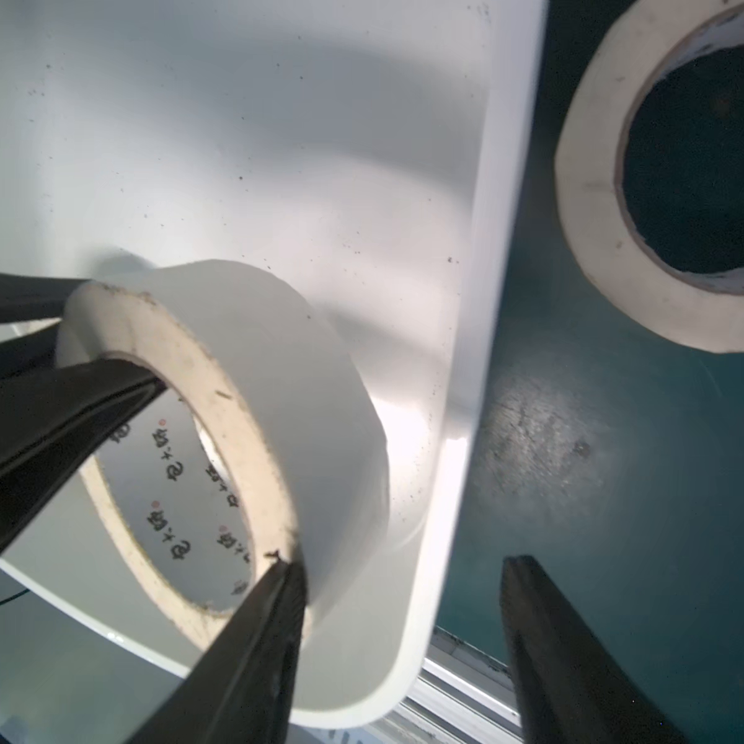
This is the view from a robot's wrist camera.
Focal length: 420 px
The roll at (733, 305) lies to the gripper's right.
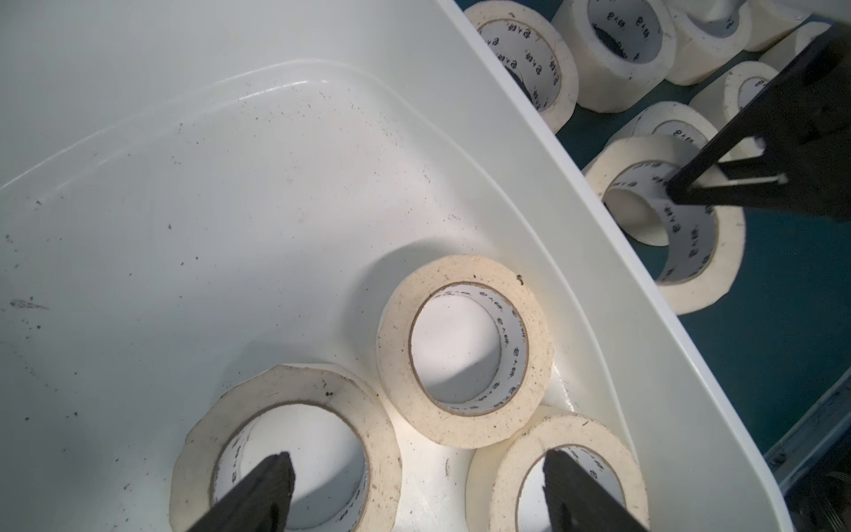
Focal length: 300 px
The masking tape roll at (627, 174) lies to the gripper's right.
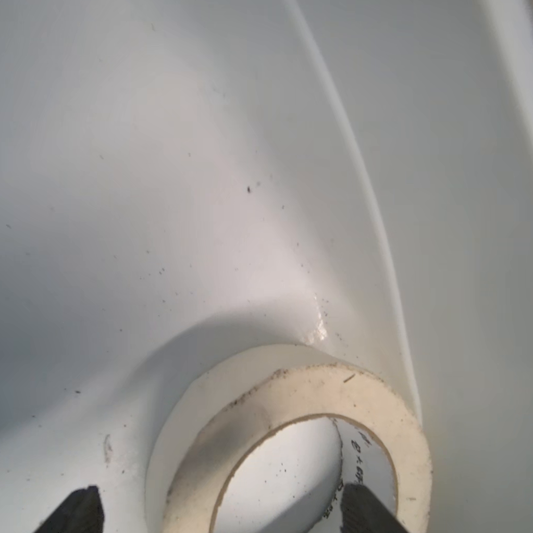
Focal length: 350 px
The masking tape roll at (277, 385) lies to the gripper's right.
